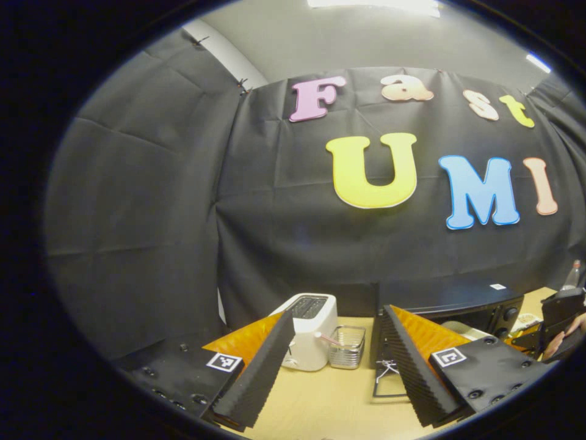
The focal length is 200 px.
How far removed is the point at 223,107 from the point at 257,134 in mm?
336

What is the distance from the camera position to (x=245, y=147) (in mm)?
865

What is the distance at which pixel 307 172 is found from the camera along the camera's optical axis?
2.434 ft

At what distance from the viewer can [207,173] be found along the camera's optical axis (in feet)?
2.538

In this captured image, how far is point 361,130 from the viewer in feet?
2.294

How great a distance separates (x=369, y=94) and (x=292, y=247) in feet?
2.901

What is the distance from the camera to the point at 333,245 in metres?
0.680

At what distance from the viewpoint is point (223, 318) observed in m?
0.795

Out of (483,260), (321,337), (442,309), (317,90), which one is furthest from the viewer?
(317,90)

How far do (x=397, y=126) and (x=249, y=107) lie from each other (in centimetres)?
81.6

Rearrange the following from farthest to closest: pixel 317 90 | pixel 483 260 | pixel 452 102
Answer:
pixel 317 90
pixel 452 102
pixel 483 260

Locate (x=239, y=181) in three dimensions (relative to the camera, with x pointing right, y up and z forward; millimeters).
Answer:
(-242, 189, 833)

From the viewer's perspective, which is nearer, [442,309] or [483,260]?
[442,309]

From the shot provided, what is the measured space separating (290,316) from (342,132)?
80.5 centimetres

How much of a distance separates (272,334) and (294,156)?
77.6 centimetres

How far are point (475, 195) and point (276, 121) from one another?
955 millimetres

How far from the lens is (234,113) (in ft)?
3.093

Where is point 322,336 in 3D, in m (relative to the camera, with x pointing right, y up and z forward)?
(0.050, -0.280, 0.343)

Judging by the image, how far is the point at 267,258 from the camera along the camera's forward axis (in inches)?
30.77

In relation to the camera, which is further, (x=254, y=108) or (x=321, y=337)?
(x=254, y=108)

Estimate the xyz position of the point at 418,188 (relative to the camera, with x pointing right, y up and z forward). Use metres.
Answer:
(0.435, 0.131, 0.576)

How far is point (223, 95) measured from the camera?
34.73 inches

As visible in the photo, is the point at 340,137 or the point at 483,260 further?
the point at 340,137
